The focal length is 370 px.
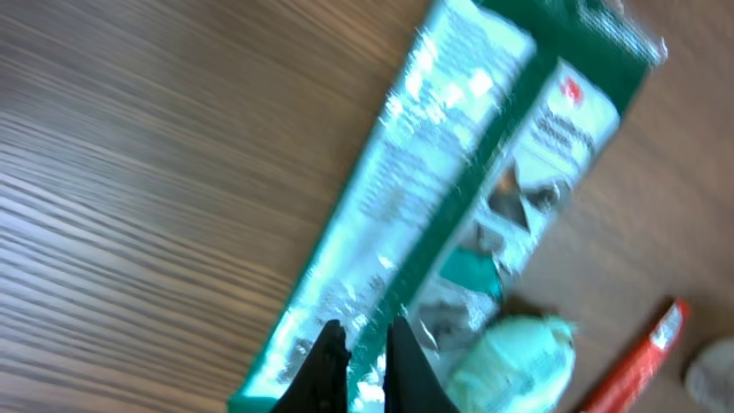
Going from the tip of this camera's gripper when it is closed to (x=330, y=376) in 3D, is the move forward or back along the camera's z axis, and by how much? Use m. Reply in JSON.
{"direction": "back", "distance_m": 0.028}

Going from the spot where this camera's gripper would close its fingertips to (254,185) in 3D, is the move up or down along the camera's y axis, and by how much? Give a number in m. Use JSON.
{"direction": "up", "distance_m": 0.044}

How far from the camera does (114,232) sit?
17.5 cm

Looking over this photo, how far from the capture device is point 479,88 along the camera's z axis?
0.184m

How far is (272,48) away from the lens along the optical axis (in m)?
0.166

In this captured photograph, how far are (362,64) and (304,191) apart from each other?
68mm

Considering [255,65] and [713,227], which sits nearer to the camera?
[255,65]

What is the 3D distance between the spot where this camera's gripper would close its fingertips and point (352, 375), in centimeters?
14.5

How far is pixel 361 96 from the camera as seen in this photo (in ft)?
0.600

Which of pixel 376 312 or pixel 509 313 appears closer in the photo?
pixel 376 312

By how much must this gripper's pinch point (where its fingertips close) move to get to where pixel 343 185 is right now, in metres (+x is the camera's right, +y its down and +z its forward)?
(-0.012, -0.045, 0.100)

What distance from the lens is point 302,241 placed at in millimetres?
200

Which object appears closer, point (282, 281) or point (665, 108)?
point (282, 281)

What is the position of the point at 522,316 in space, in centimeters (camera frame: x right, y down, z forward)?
(10.7, 7.6, 26.0)

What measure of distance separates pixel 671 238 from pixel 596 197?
3.35 inches

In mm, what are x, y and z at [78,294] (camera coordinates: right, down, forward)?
(-142, 43, 181)

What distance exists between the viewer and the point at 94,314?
186mm

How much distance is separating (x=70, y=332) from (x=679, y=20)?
1.223 feet

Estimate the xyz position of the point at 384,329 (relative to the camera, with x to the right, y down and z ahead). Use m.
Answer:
(0.009, 0.072, 0.219)

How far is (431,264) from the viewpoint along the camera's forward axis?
0.213 metres

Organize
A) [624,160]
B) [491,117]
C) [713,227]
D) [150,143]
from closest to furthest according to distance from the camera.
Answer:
[150,143] → [491,117] → [624,160] → [713,227]

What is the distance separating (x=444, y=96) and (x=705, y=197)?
22.9 cm

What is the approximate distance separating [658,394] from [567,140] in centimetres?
28.9

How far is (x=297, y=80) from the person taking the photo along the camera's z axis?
17.3 cm

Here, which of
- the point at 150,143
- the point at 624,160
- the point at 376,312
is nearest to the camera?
the point at 150,143

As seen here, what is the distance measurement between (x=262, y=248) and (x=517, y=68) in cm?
15.9

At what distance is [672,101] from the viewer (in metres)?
0.231
